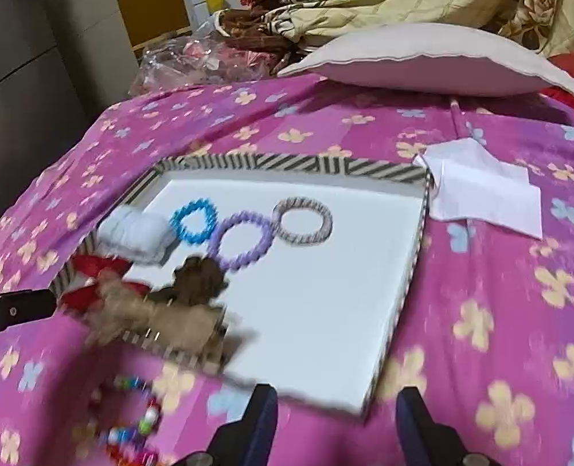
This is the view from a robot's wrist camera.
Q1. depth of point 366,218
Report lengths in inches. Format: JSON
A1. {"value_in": 12.4}

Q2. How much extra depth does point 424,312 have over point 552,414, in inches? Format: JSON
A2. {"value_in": 3.1}

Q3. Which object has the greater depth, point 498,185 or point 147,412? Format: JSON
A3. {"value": "point 498,185"}

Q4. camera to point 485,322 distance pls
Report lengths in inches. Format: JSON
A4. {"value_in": 8.1}

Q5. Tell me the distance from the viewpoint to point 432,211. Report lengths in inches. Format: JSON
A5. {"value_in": 11.9}

